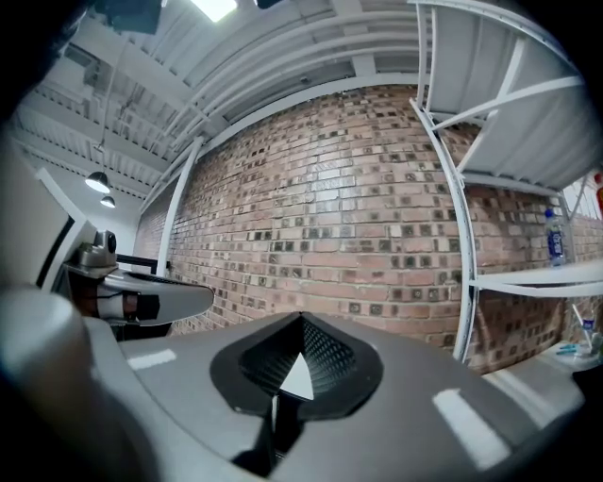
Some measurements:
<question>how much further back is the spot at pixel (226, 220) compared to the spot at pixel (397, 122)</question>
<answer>Roughly 0.345m.</answer>
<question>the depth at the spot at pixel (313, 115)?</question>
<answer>Estimated at 0.845m.</answer>
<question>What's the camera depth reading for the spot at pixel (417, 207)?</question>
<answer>I'd say 0.485m.</answer>
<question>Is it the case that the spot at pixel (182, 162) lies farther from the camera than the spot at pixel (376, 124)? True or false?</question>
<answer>True</answer>
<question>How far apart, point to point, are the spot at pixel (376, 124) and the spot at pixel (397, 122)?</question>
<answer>Around 0.129m, point to point.</answer>
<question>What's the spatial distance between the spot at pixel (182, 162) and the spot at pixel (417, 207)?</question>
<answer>About 3.151m apart.</answer>
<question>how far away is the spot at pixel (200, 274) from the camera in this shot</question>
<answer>Estimated at 0.961m.</answer>
